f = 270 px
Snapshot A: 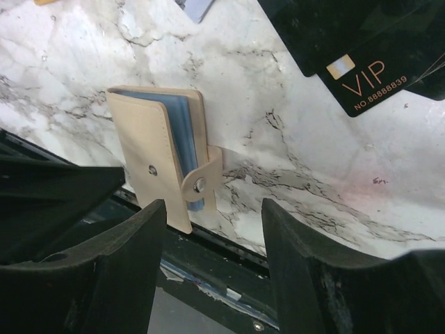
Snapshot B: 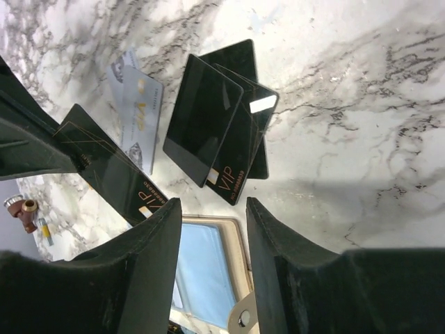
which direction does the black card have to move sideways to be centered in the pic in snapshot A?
Left.
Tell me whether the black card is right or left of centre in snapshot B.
Left.
